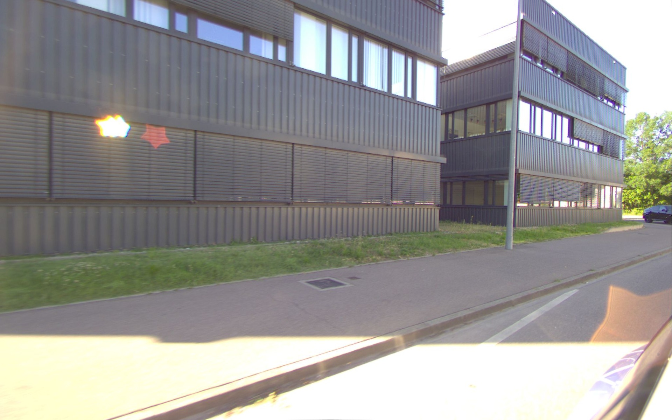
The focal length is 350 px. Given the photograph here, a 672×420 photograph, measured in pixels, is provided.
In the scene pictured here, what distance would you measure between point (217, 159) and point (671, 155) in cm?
5992

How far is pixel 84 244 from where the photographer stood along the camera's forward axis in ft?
21.9

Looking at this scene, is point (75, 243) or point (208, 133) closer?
point (75, 243)

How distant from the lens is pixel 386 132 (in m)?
11.3

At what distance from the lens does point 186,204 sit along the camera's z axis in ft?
25.4

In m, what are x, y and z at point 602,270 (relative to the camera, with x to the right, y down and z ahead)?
(6.02, 1.37, 7.73)

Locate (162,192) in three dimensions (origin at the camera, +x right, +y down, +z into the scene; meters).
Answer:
(-3.58, -0.27, 7.37)

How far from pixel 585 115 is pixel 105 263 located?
24677mm

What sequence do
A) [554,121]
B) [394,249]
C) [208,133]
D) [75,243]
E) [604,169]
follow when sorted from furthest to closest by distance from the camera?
[604,169], [554,121], [394,249], [208,133], [75,243]

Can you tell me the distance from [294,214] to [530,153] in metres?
13.5

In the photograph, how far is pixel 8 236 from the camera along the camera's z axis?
6.04 meters

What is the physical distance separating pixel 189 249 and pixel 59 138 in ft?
9.91

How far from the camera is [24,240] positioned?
6154 mm

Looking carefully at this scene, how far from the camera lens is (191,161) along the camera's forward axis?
7.72 metres

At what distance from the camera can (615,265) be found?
8371mm

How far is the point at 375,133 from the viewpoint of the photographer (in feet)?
36.3

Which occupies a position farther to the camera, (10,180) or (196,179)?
(196,179)

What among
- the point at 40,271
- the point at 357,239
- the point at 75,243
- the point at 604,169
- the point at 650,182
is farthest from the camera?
the point at 650,182

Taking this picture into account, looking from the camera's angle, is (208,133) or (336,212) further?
(336,212)

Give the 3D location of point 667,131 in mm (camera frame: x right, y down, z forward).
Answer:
(45454, -9690, 46994)

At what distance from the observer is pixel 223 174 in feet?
26.6

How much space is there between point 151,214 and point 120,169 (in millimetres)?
1058

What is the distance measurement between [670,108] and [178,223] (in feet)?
210
